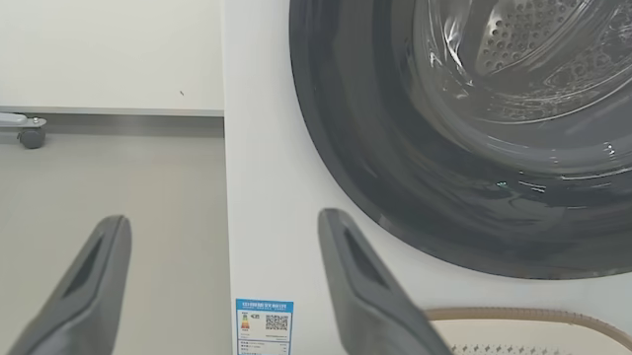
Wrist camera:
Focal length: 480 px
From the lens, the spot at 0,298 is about 66 cm away.
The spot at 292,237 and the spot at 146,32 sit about 70 cm from each other.
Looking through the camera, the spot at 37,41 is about 96 cm away.
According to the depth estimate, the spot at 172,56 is 102 cm from the camera.
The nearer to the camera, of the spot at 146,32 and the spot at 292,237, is the spot at 292,237.
